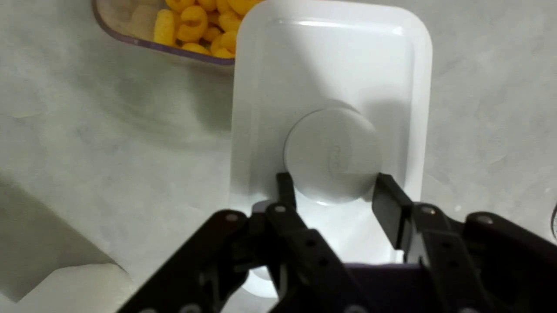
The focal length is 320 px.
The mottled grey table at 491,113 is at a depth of 15.2 inches.
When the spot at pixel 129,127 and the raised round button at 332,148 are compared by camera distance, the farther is the spot at pixel 129,127.
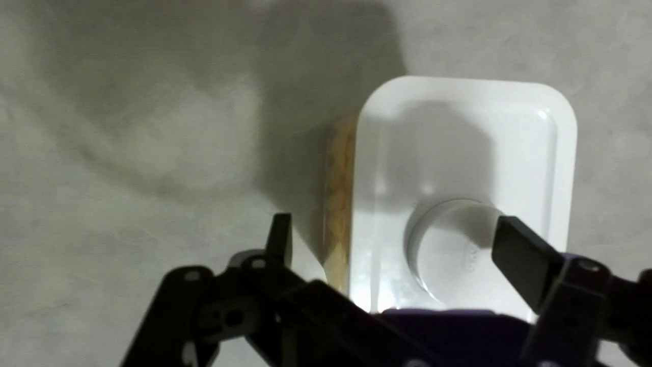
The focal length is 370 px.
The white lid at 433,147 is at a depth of 6.9 inches.
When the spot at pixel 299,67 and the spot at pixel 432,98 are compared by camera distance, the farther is the spot at pixel 299,67.
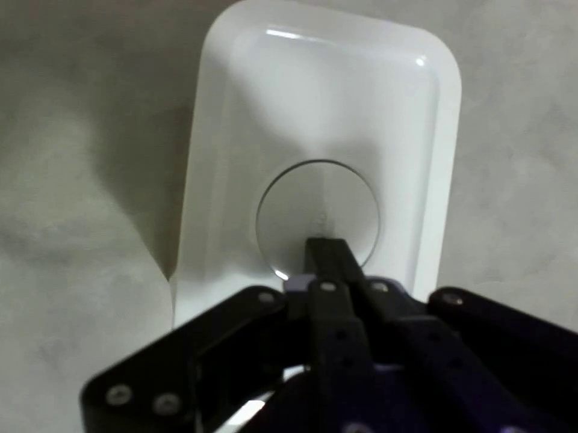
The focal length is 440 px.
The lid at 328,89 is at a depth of 7.2 inches.
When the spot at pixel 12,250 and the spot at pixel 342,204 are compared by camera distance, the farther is the spot at pixel 12,250.
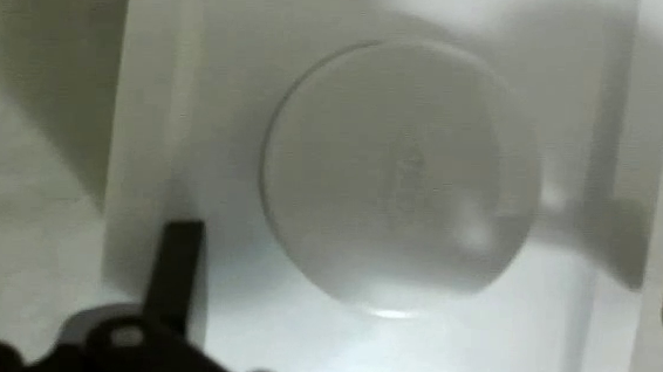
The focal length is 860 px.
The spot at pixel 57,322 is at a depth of 12.6 inches.
